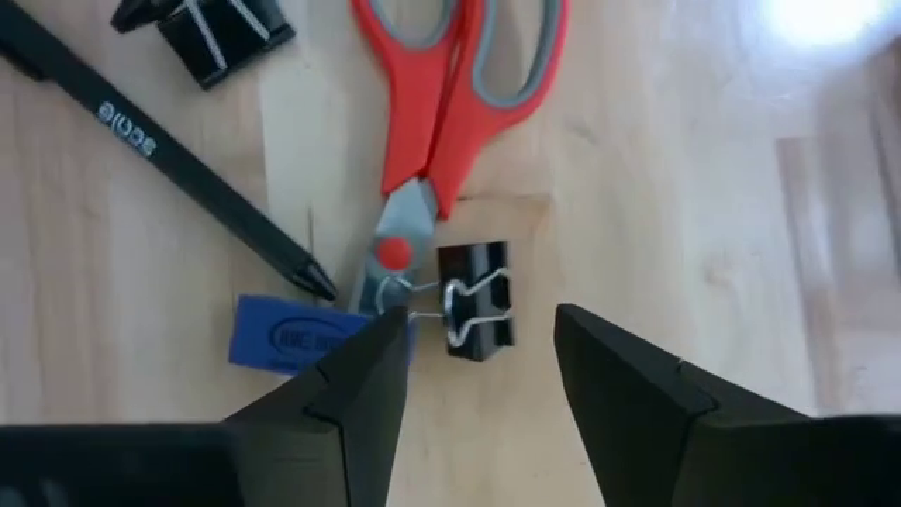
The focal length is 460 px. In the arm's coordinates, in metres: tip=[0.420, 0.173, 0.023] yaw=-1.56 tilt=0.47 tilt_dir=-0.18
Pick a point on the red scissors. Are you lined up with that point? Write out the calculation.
Red scissors: pixel (448, 117)
Going straight down, the gripper lands at: (478, 323)
Gap right in the picture ≈ -0.008 m
Gap up in the picture ≈ 0.061 m
Picture right, in the arm's axes = (cos(yaw), sin(yaw)) = (cos(-1.56), sin(-1.56)) = (0.011, -1.000)
Picture up, in the arm's axes = (-sin(yaw), cos(yaw)) = (1.000, 0.011)
Move = gap right * picture right + gap up * picture up = -0.008 * (0.011, -1.000) + 0.061 * (1.000, 0.011) = (0.061, 0.009) m
Target = tip + move = (0.420, 0.173) + (0.061, 0.009) = (0.481, 0.182) m
Distance to move = sqrt(0.061^2 + 0.009^2) = 0.062 m
Lined up (within 0.02 m)? 0.062 >= 0.02, so no
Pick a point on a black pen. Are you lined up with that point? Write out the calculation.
Black pen: pixel (35, 51)
Going straight down, the gripper lands at: (478, 323)
Gap right in the picture ≈ -0.122 m
Gap up in the picture ≈ 0.074 m
Picture right, in the arm's axes = (cos(yaw), sin(yaw)) = (cos(-1.56), sin(-1.56)) = (0.011, -1.000)
Picture up, in the arm's axes = (-sin(yaw), cos(yaw)) = (1.000, 0.011)
Move = gap right * picture right + gap up * picture up = -0.122 * (0.011, -1.000) + 0.074 * (1.000, 0.011) = (0.073, 0.123) m
Target = tip + move = (0.420, 0.173) + (0.073, 0.123) = (0.493, 0.296) m
Distance to move = sqrt(0.073^2 + 0.123^2) = 0.143 m
Lined up (within 0.02 m)? 0.143 >= 0.02, so no
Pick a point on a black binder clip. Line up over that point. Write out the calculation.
Black binder clip: pixel (220, 33)
Going straight down, the gripper lands at: (478, 323)
Gap right in the picture ≈ -0.073 m
Gap up in the picture ≈ 0.081 m
Picture right, in the arm's axes = (cos(yaw), sin(yaw)) = (cos(-1.56), sin(-1.56)) = (0.011, -1.000)
Picture up, in the arm's axes = (-sin(yaw), cos(yaw)) = (1.000, 0.011)
Move = gap right * picture right + gap up * picture up = -0.073 * (0.011, -1.000) + 0.081 * (1.000, 0.011) = (0.080, 0.074) m
Target = tip + move = (0.420, 0.173) + (0.080, 0.074) = (0.500, 0.247) m
Distance to move = sqrt(0.080^2 + 0.074^2) = 0.109 m
Already lined up (within 0.02 m)? 0.109 >= 0.02, so no
